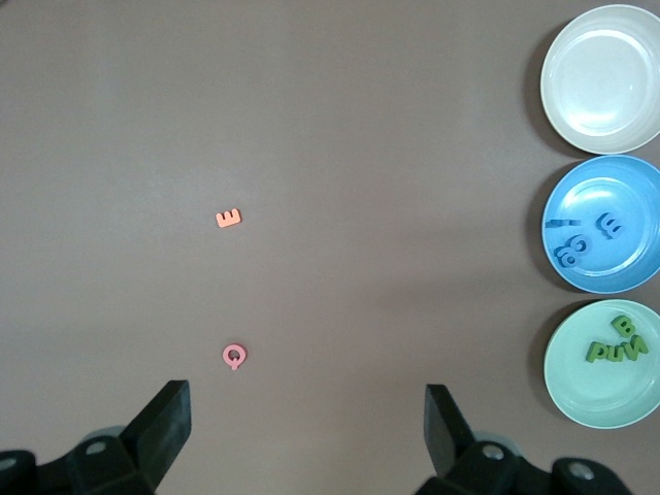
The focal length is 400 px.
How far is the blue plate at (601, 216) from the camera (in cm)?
57.4
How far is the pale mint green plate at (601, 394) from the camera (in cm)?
62.0
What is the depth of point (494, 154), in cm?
57.6
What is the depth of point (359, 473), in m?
0.622
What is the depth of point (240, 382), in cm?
60.4
